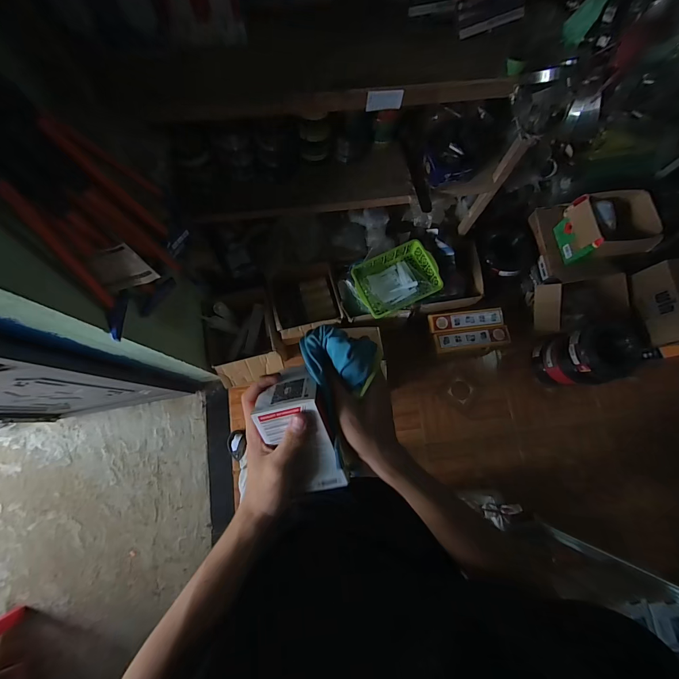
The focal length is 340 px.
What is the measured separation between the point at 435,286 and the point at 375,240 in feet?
0.925

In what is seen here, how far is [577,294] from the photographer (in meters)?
1.273

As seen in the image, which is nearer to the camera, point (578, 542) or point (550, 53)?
point (550, 53)

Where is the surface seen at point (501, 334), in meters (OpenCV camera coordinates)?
(0.644, -0.022, 1.347)

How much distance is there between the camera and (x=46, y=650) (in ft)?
4.018

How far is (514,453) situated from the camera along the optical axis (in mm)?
1414

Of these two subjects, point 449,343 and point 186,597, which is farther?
point 449,343

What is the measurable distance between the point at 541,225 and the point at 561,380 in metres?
0.640

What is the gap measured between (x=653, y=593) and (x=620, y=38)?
1.200m

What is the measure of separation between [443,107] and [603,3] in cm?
53.4

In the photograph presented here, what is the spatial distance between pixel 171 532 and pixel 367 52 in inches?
66.77

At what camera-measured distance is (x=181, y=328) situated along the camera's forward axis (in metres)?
1.037

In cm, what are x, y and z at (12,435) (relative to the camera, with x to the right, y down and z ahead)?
(-131.2, 38.7, 136.0)

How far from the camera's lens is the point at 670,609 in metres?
0.799

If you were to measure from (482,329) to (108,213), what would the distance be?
125.6cm

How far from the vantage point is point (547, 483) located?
1.457 meters

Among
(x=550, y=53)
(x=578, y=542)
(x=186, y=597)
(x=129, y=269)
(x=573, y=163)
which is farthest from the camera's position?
(x=573, y=163)

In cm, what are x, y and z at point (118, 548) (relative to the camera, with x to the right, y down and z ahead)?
(-86.6, 81.9, 132.7)

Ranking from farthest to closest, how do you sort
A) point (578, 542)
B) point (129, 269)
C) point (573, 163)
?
point (573, 163) → point (578, 542) → point (129, 269)

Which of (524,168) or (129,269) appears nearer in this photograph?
(129,269)

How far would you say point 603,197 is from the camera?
4.182ft

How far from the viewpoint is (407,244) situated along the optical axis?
4.248ft

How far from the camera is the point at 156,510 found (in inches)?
53.13
